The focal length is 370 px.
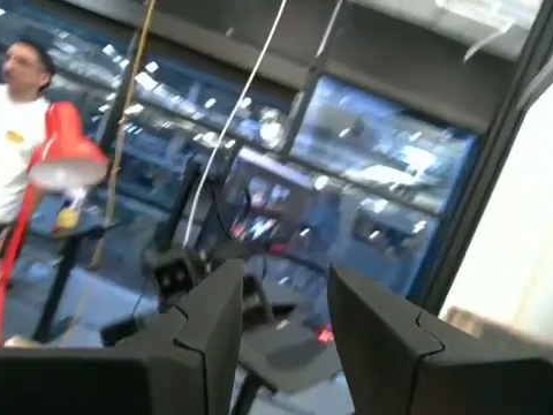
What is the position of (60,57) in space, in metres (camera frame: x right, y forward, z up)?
(-1.869, 3.073, 1.301)

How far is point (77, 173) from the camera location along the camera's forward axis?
2.043 ft

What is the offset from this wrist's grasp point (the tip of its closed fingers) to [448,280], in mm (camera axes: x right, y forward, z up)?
(273, 507, -97)

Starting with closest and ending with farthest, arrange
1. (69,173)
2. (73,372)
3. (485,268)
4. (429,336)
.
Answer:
(73,372), (429,336), (69,173), (485,268)

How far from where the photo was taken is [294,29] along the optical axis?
3086mm

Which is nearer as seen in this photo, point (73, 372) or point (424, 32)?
point (73, 372)

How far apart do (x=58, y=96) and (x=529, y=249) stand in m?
3.851

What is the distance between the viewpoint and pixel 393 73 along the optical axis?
3.070 metres

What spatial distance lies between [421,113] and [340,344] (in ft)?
10.969

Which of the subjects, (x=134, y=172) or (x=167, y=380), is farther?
(x=134, y=172)

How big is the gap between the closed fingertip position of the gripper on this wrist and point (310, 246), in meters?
3.088

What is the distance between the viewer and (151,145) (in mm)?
3149

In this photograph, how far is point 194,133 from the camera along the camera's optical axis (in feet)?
10.333

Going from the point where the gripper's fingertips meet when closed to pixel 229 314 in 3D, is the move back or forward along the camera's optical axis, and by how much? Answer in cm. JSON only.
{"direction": "back", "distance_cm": 3.2}

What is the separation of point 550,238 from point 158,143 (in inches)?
118.11

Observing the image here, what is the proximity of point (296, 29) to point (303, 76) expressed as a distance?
1.279 ft

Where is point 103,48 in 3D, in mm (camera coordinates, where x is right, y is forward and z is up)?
(-1491, 3085, 1360)

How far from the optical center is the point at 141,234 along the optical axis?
312.9 cm

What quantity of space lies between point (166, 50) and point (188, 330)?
3.471 m

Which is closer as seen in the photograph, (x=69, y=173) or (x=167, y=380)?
(x=167, y=380)

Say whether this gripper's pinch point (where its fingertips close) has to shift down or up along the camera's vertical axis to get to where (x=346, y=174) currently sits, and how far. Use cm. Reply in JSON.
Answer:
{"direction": "up", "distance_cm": 29.3}

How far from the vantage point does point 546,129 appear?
8.758 ft

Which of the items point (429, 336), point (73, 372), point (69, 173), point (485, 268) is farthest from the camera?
point (485, 268)

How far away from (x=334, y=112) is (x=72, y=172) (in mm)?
2748

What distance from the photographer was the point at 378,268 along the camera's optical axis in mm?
3178

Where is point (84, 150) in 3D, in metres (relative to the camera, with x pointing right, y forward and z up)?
(-0.321, 0.599, 0.096)

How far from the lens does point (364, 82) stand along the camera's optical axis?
3.094m
